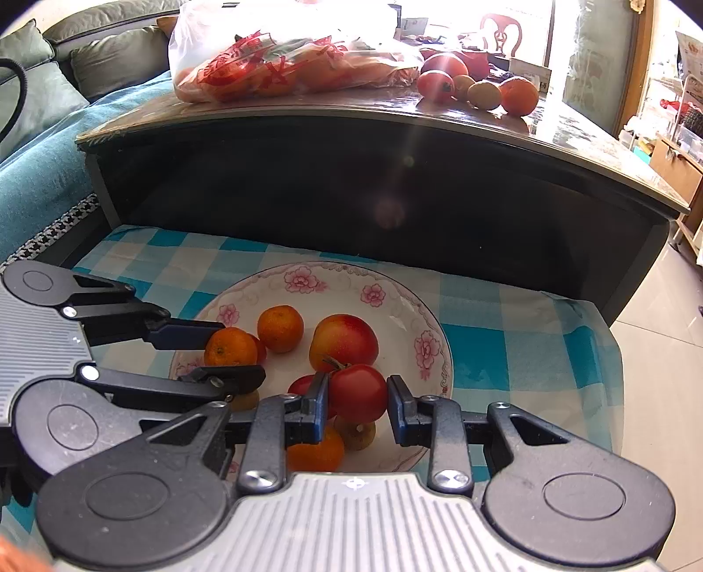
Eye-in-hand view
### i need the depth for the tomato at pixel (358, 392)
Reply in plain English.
In camera coordinates, the tomato at pixel (358, 392) has a depth of 12.6 centimeters.

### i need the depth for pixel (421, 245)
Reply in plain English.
In camera coordinates, pixel (421, 245) has a depth of 26.1 centimeters.

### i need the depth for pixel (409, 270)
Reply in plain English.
In camera coordinates, pixel (409, 270) has a depth of 27.6 centimeters.

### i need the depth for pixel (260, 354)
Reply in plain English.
In camera coordinates, pixel (260, 354) has a depth of 20.1 centimeters.

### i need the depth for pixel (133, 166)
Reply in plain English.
In camera coordinates, pixel (133, 166) has a depth of 27.3 centimeters.

